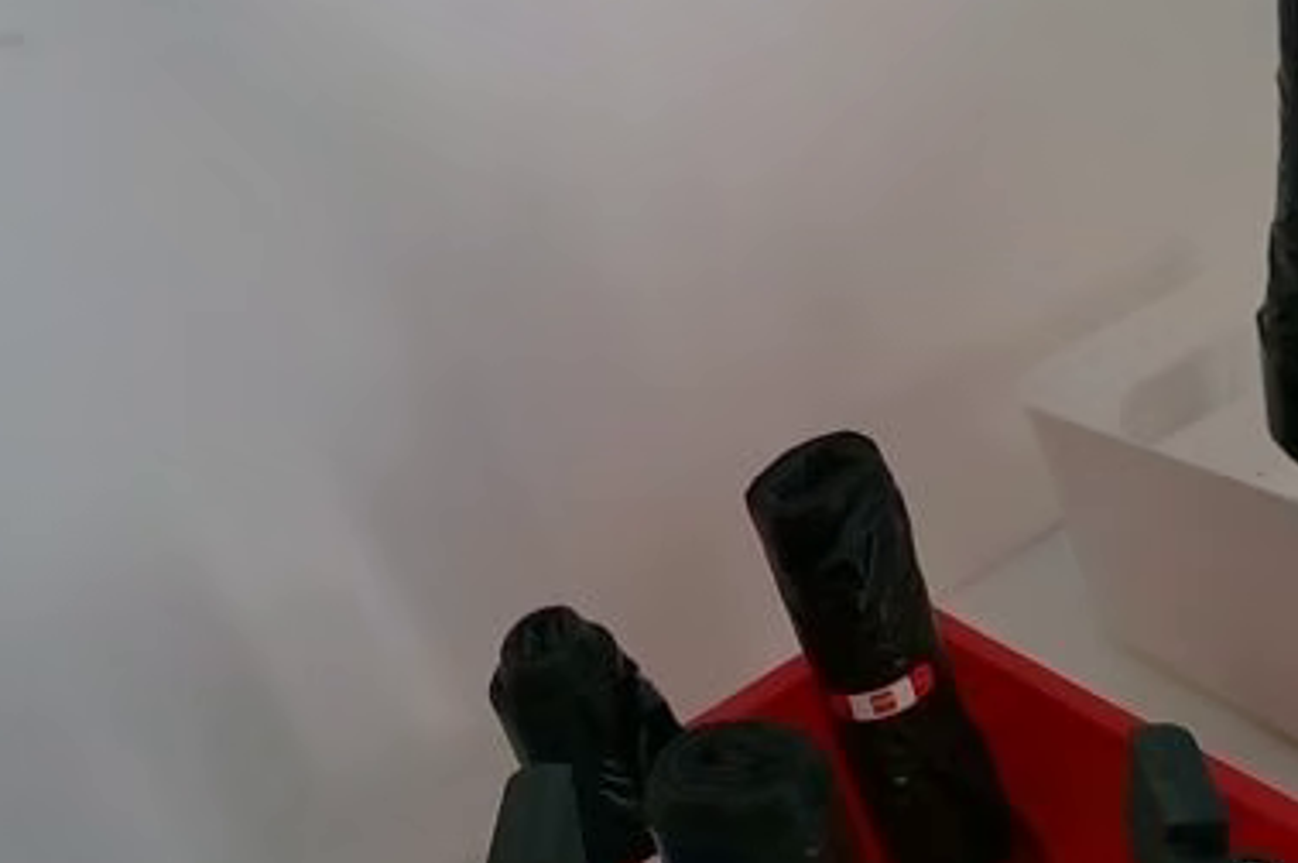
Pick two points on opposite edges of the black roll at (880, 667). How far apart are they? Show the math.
Real size ≈ 4.0 cm
Edges: (822, 690), (940, 645)
Size in the image = √((940 − 822)² + (690 − 645)²) = 126 px
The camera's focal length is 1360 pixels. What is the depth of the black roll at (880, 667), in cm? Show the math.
Distance = focal length × real size ÷ size in the image = 1360 × 4.0 ÷ 126 = 43.2 cm
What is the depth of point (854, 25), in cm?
56.1
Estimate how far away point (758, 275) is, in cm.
55.9
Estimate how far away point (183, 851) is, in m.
0.484
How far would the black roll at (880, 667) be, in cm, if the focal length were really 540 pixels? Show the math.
Distance = focal length × real size ÷ size in the image = 540 × 4.0 ÷ 126 = 17.1 cm
